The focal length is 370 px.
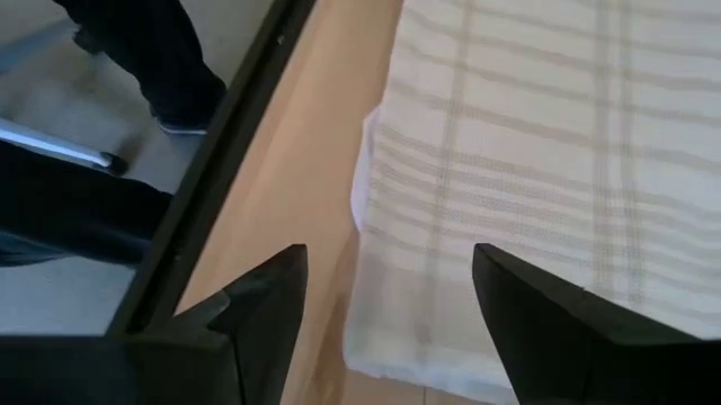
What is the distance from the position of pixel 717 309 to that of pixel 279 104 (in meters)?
0.188

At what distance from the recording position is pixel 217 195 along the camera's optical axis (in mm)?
138

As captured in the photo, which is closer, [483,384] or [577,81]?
[483,384]

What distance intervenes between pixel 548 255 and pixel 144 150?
0.811m

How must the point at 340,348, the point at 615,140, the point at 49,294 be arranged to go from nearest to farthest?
1. the point at 340,348
2. the point at 615,140
3. the point at 49,294

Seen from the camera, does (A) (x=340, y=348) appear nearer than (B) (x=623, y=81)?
Yes

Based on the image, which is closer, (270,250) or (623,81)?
(270,250)

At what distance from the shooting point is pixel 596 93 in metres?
0.163

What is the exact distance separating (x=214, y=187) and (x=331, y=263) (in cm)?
5.4

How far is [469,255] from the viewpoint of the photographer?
138mm

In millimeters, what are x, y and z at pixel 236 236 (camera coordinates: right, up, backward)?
(-45, -13, -133)

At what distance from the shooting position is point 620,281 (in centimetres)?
13.8

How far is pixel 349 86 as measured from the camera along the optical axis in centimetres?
15.6

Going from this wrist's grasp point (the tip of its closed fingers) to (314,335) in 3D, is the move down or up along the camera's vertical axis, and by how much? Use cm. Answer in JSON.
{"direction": "down", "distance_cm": 2.8}

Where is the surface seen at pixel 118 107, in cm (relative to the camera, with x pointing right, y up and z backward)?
(-52.0, 20.4, -77.6)

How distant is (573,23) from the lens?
175 millimetres

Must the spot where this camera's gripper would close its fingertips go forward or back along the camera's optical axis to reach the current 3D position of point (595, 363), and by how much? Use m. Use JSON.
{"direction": "back", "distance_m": 0.049}

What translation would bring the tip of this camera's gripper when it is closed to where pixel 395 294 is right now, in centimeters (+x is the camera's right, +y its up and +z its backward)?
(0.2, -1.5, -2.3)

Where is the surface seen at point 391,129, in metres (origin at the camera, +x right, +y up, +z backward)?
(0.013, 0.030, -0.151)

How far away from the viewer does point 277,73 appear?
0.512 feet

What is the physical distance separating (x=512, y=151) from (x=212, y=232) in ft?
0.405

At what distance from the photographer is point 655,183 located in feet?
0.498

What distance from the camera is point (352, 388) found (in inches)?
4.81

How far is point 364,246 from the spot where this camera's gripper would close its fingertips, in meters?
0.028

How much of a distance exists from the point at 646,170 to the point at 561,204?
0.140 feet

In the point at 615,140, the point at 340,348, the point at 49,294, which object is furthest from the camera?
the point at 49,294

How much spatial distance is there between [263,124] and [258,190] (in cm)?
2.9
